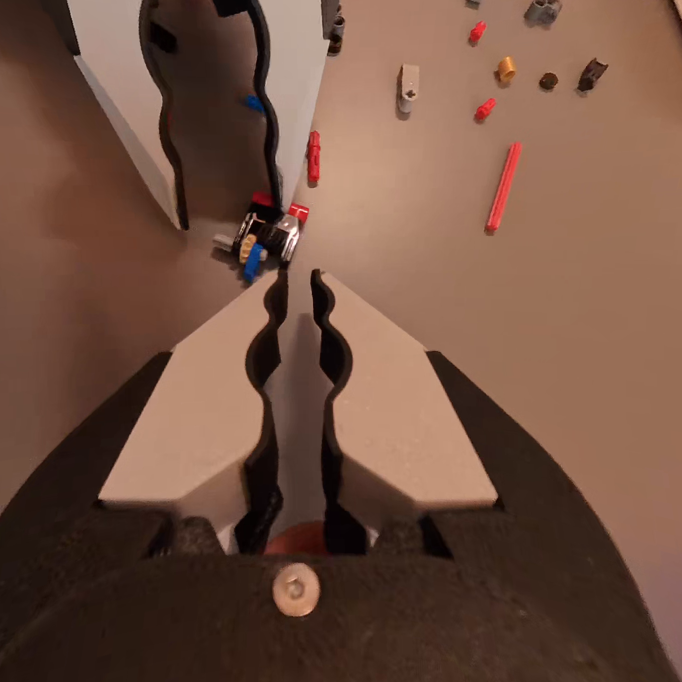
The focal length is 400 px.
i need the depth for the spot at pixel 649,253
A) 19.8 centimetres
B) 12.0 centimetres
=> A)
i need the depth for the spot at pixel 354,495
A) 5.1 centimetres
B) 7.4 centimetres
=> B)
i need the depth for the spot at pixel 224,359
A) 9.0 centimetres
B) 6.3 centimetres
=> A)
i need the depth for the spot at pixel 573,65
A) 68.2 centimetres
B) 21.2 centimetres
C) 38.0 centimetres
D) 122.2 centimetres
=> B)
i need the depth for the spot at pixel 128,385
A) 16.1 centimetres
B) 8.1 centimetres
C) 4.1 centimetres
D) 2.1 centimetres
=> B)
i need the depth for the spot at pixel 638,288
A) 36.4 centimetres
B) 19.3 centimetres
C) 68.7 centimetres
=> B)
